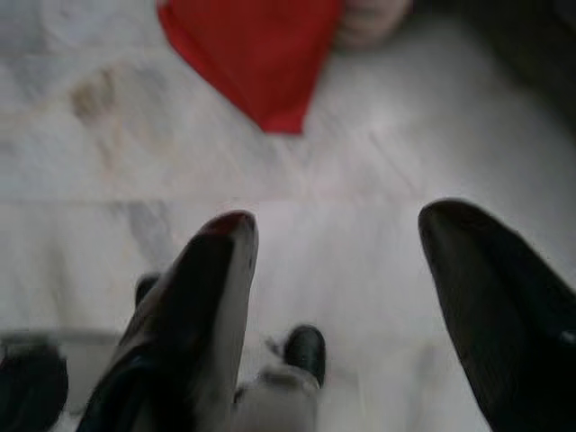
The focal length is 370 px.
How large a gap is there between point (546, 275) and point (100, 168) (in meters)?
0.814

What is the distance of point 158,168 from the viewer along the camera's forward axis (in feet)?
2.370

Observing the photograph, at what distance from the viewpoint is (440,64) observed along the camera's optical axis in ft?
2.643

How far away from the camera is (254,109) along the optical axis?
61.9 cm

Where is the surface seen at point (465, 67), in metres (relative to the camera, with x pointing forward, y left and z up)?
(0.824, -0.406, 0.321)

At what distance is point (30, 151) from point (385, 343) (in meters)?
0.836

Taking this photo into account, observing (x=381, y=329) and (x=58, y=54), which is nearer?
(x=381, y=329)

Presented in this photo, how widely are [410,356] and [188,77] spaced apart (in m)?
0.679

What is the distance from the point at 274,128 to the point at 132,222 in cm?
33.1

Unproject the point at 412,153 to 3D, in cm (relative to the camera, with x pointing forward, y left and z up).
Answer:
(69.3, -24.0, 10.7)

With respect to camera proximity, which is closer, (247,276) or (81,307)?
(247,276)

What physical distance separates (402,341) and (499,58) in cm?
60.7

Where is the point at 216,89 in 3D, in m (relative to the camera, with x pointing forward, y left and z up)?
(0.680, 0.131, 0.224)

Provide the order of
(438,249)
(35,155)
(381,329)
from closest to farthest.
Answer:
(438,249), (381,329), (35,155)

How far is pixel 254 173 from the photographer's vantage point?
69.8cm

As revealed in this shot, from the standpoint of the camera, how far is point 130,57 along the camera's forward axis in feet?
2.612

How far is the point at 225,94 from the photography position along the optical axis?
66.4 cm

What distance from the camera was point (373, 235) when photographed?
661 mm

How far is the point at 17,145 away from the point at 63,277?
1.088ft

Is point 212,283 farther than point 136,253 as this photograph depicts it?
No

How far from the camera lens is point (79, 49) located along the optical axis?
0.822m

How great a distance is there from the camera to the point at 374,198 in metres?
0.671

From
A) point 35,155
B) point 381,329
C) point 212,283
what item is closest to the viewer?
point 212,283
